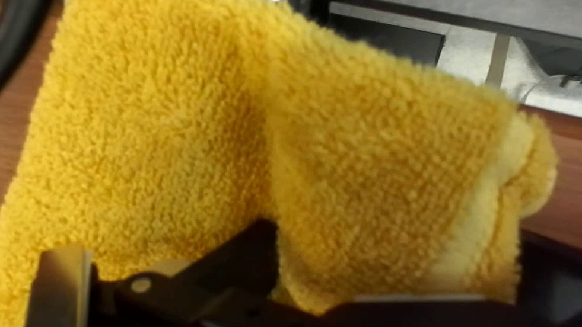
The picture puts the spot at (437, 302) at a depth of 10 centimeters.
The distance from the spot at (104, 313) to the spot at (186, 251) is 4 centimeters.
The scene depth at the spot at (470, 315) is 9 centimeters.
In this image, the depth of the spot at (105, 310) is roughly 9 centimeters.
